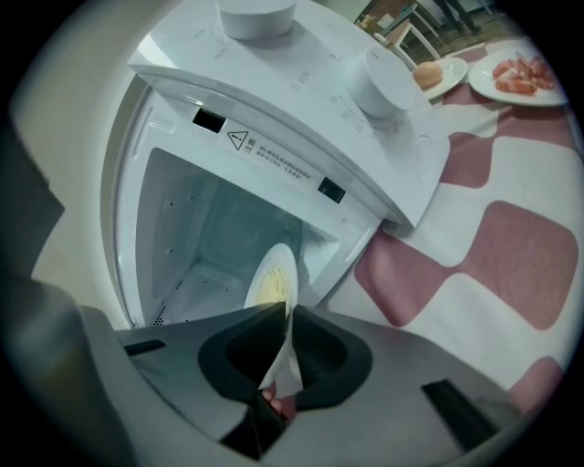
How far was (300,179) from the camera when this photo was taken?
0.095m

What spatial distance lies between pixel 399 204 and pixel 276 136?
0.093 metres

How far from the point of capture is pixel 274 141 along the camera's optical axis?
8.2 cm

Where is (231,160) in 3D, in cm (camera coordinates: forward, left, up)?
(8.3, 4.1, 4.9)

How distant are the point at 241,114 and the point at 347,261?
148 millimetres

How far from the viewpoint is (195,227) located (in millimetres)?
299

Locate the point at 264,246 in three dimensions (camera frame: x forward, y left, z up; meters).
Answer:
(0.393, 0.078, -0.042)

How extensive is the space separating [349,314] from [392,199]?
117 millimetres

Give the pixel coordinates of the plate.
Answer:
(280,254)

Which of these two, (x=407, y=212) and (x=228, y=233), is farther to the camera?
(x=228, y=233)

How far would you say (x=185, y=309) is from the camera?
0.740 ft

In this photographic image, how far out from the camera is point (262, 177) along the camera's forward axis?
0.091 meters

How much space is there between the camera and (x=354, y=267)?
0.480 feet

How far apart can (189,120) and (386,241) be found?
0.197 metres

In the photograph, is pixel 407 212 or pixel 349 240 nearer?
pixel 407 212

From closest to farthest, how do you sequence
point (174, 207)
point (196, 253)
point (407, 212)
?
point (407, 212) → point (174, 207) → point (196, 253)

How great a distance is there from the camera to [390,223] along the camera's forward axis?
0.413 ft

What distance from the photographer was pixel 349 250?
0.128 m
